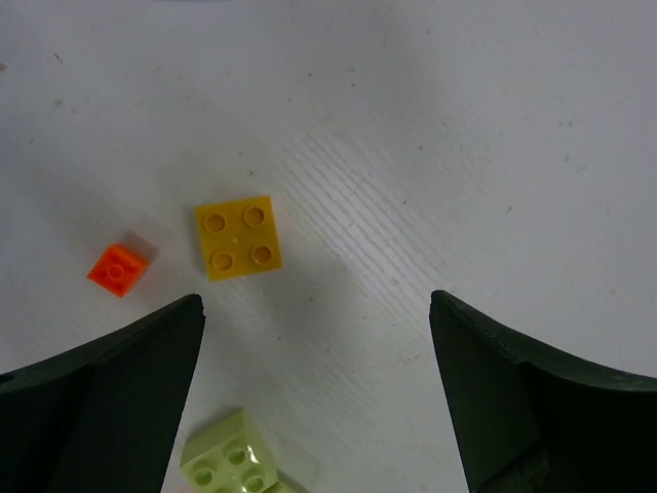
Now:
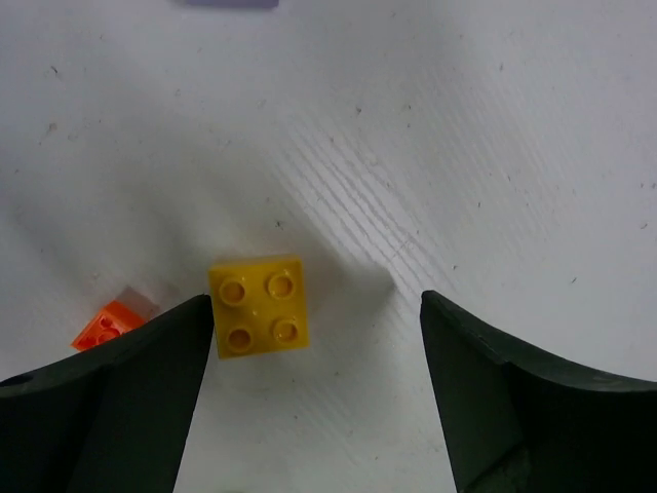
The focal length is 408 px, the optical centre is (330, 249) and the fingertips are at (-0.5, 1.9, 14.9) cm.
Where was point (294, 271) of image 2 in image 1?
[264, 205]
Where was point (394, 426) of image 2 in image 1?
[366, 343]
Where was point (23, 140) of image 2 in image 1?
[34, 115]
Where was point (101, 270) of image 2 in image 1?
[106, 218]
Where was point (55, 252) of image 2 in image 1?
[68, 204]
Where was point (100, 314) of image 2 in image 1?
[109, 250]
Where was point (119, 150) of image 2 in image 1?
[114, 118]
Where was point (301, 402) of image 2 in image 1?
[282, 324]
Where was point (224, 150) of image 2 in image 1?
[200, 113]
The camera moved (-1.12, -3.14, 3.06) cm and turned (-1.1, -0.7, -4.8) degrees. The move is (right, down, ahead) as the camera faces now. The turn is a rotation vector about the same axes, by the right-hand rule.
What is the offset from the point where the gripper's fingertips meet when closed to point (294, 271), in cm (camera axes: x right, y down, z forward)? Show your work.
Same point in image 1: (264, 205)
Lens distortion: small
With the camera's turn undone = (264, 205) rotated by (1.1, 0.7, 4.8) degrees = (273, 192)
Parallax in y = 192 - 271 = -79 px
Pixels from centre = 192 - 249 = -57 px
Depth = (focal length · move down - pixels from centre · move ahead) / parallax = (408 · (-3.14) - (-57) · 3.06) / (-79) = (-1281.12 - (-174.42)) / (-79) = -1106.7 / (-79) = 14.0 cm
Right of the camera = (x - centre x) · depth / focal length = (294 - 330) · 14.0 / 408 = -1.2 cm
Down from the camera = (y - centre y) · depth / focal length = (271 - 249) · 14.0 / 408 = 0.8 cm
Offset = (right, down, depth) - fingertips = (-1.2, 0.8, 14.0) - (-0.5, 1.9, 14.9) = (-0.7, -1.1, -0.9) cm
Between the fingers? maybe
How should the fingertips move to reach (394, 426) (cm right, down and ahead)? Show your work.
Same point in image 1: (366, 343)
Lens distortion: small
With the camera's turn undone = (366, 343) rotated by (1.1, 0.7, 4.8) degrees = (363, 338)
Parallax in y = 338 - 426 = -88 px
Pixels from centre = 338 - 249 = 89 px
Depth = (focal length · move down - pixels from centre · move ahead) / parallax = (408 · (-3.14) - 89 · 3.06) / (-88) = (-1281.12 - 272.34) / (-88) = -1553.46 / (-88) = 17.7 cm
Right of the camera = (x - centre x) · depth / focal length = (394 - 330) · 17.7 / 408 = 2.8 cm
Down from the camera = (y - centre y) · depth / focal length = (426 - 249) · 17.7 / 408 = 7.7 cm
Offset = (right, down, depth) - fingertips = (2.8, 7.7, 17.7) - (-0.5, 1.9, 14.9) = (3.3, 5.8, 2.8) cm
Between the fingers? no
